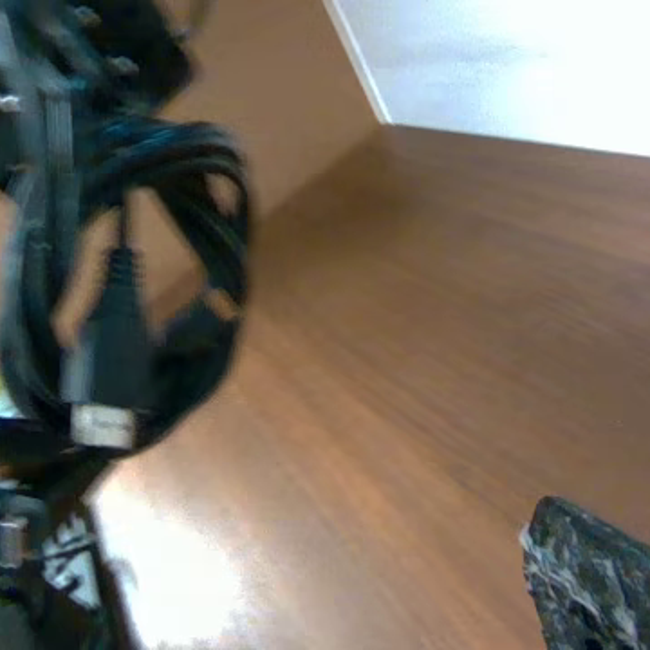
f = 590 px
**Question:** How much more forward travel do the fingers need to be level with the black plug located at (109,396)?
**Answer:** 2.3 inches in the pointing direction.

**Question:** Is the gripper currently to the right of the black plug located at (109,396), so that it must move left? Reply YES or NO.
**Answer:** YES.

